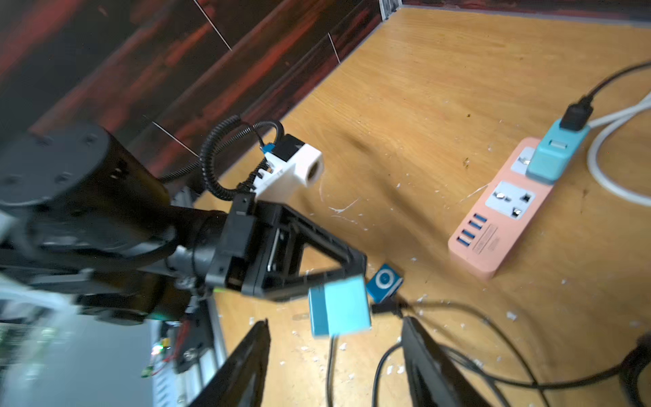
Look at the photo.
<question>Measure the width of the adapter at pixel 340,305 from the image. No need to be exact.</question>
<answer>It's about 4 cm across.</answer>
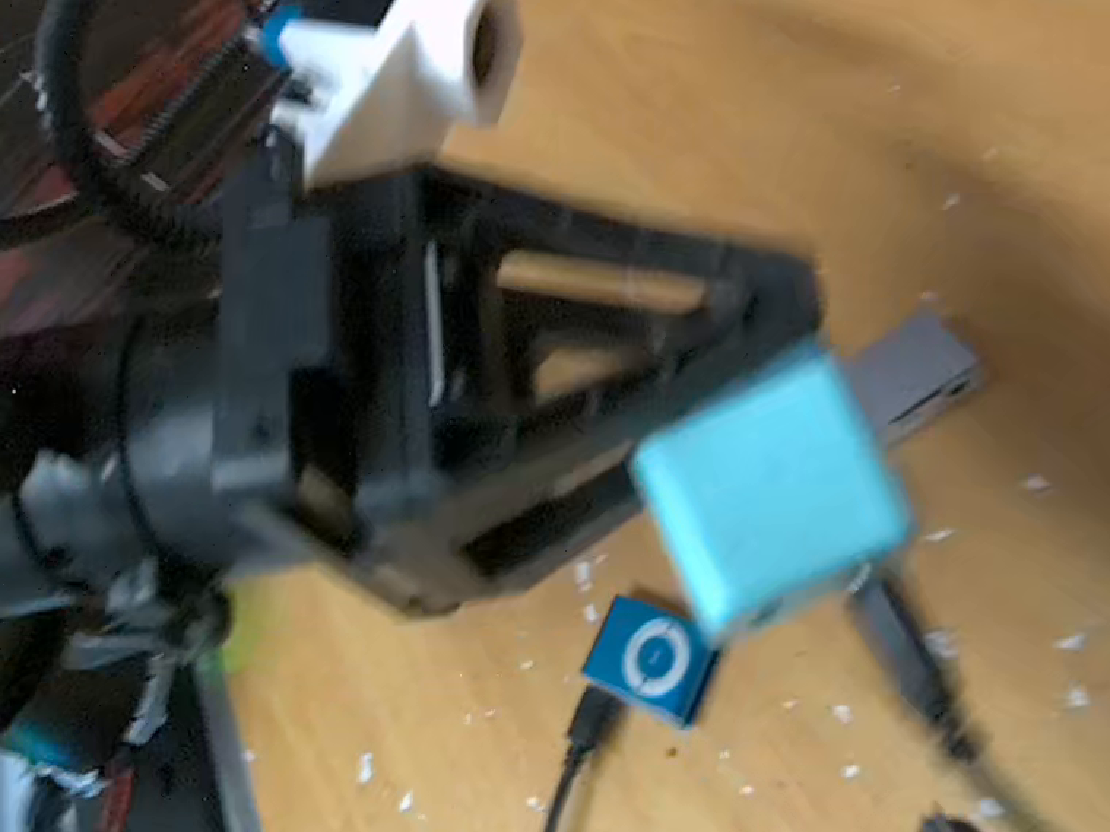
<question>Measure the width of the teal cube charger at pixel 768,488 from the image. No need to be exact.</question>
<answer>It's about 3 cm across.</answer>
